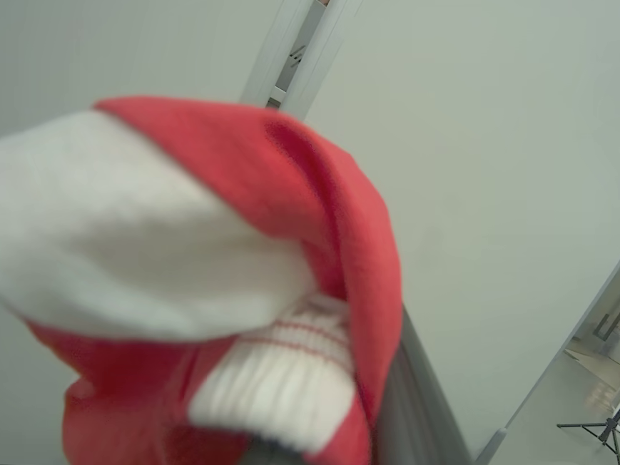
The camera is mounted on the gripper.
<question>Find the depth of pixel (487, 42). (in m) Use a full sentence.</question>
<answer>The range from the camera to pixel (487, 42) is 0.524 m.</answer>
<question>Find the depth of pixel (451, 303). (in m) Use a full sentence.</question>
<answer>The range from the camera to pixel (451, 303) is 0.699 m.</answer>
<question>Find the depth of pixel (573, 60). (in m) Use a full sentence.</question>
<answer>The range from the camera to pixel (573, 60) is 0.567 m.</answer>
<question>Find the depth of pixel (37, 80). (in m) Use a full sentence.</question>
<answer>The range from the camera to pixel (37, 80) is 0.422 m.</answer>
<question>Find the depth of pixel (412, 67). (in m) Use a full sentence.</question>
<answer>The range from the camera to pixel (412, 67) is 0.511 m.</answer>
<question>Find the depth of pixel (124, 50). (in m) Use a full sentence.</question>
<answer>The range from the camera to pixel (124, 50) is 0.433 m.</answer>
